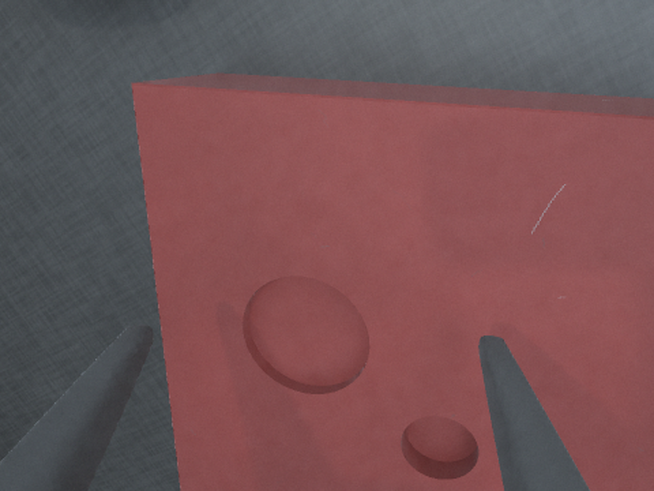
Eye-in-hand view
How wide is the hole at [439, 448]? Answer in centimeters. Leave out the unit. 2.1
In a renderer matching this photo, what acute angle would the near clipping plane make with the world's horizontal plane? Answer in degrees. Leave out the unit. 27
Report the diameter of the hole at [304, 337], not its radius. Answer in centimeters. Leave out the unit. 3.5
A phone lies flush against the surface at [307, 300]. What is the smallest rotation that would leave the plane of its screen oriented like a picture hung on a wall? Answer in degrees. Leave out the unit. 90
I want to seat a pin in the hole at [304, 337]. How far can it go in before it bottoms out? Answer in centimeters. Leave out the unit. 0.4
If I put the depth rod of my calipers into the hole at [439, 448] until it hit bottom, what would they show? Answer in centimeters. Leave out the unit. 0.7
